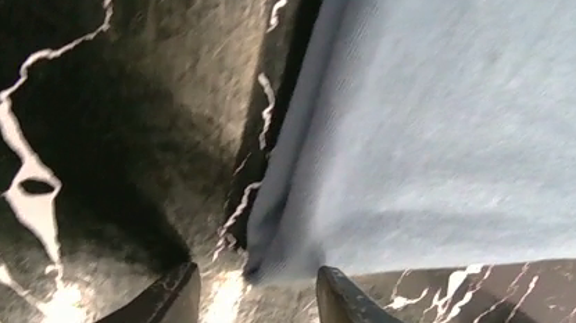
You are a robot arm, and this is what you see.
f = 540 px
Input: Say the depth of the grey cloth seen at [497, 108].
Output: About 14.9 cm.
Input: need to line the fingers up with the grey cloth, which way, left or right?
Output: Right.
